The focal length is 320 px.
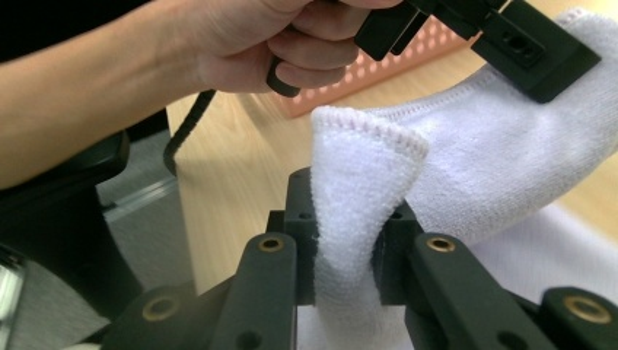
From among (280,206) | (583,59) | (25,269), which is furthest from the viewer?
(25,269)

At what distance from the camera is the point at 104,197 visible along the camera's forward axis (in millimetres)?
1376

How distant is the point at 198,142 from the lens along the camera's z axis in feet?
1.170

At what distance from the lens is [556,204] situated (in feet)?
0.703

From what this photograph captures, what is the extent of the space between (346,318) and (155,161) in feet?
5.165

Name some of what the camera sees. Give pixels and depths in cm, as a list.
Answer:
- towel (357, 190): 7.9 cm

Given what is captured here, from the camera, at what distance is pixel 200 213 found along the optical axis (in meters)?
0.278

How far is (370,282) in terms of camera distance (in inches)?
3.27

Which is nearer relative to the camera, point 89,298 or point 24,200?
point 24,200

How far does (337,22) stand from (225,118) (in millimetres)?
241

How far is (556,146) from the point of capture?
129mm

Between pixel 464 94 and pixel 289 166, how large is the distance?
0.180 m

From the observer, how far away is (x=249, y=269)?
0.204 feet

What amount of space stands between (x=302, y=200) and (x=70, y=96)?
211 millimetres

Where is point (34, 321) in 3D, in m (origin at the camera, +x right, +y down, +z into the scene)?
(-0.841, 0.451, 0.967)

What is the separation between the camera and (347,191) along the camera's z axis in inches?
3.14

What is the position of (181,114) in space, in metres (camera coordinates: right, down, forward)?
(-0.170, -0.081, 0.424)

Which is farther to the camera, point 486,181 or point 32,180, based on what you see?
point 32,180
